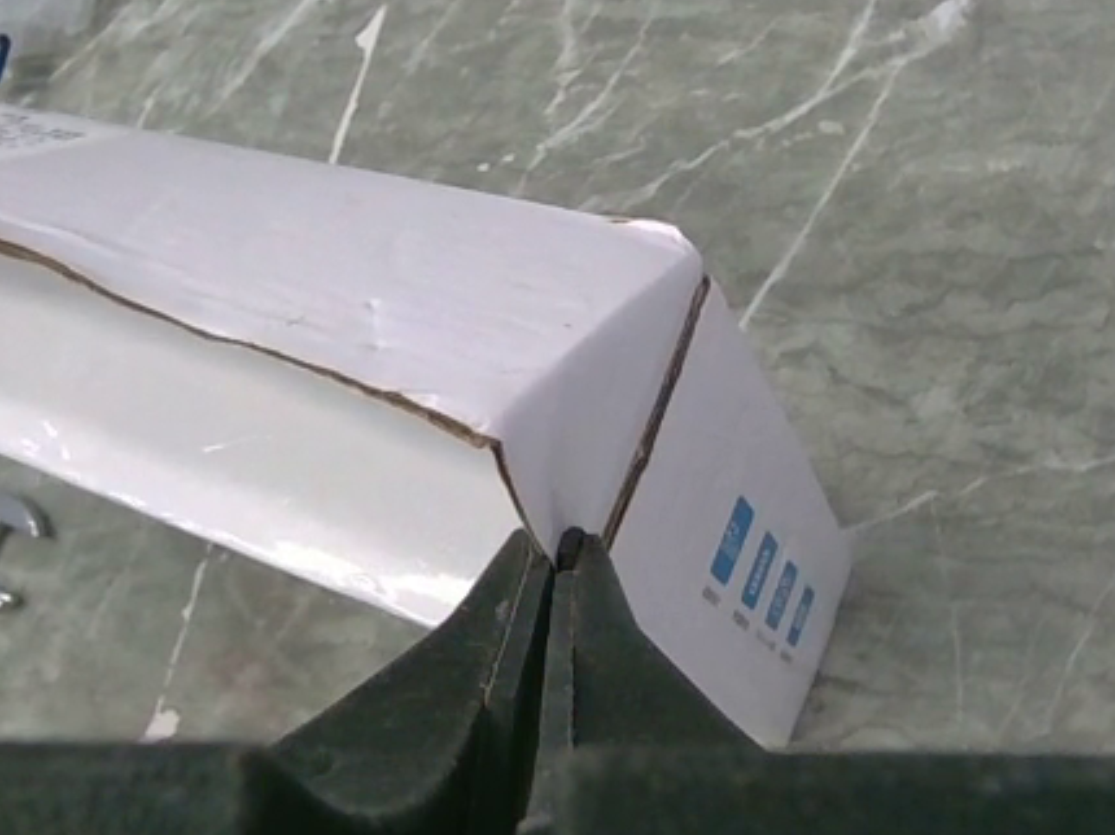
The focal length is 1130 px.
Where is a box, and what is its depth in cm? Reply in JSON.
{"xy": [361, 366], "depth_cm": 13.4}
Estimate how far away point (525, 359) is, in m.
0.137
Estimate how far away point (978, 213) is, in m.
0.365
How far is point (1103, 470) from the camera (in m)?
0.331
